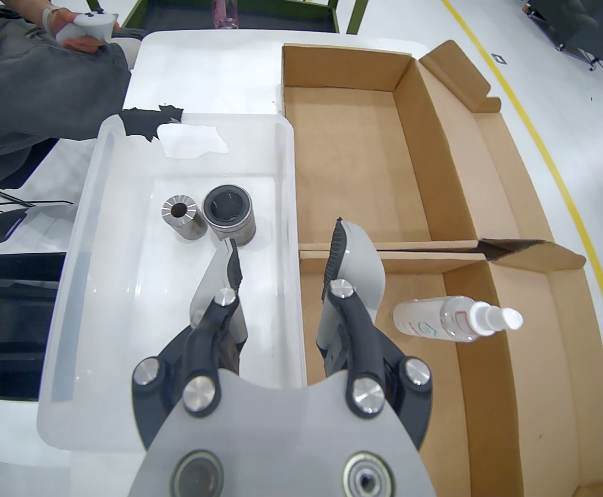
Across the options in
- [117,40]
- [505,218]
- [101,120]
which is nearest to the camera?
[505,218]

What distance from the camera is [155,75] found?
377 millimetres

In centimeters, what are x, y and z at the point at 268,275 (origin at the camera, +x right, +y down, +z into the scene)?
(-3.4, 4.6, 28.6)

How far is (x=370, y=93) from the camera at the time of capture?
39.6 centimetres

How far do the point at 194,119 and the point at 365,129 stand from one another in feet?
0.87

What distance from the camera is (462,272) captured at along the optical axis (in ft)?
0.89

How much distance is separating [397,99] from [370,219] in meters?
0.24

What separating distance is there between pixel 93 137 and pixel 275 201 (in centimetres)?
39.9

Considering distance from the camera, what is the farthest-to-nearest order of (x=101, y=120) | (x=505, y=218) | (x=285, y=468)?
(x=101, y=120) → (x=505, y=218) → (x=285, y=468)

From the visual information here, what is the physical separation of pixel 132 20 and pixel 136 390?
3.384 feet

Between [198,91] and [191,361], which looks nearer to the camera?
[191,361]

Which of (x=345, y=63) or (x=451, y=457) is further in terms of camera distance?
(x=345, y=63)

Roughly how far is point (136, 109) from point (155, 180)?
107 millimetres

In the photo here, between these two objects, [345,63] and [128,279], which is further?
[345,63]

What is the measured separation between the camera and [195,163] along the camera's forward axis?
0.30m

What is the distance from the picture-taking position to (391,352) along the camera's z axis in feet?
0.25

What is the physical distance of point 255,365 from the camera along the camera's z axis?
255 mm

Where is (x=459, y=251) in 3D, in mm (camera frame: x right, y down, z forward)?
(189, 14, 251)

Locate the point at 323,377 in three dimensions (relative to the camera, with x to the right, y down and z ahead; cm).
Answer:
(3.2, 15.7, 25.2)

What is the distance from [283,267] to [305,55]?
327 mm

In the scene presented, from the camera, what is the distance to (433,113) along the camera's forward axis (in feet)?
1.02

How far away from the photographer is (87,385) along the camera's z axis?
0.19m

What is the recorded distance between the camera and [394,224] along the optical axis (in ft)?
1.05
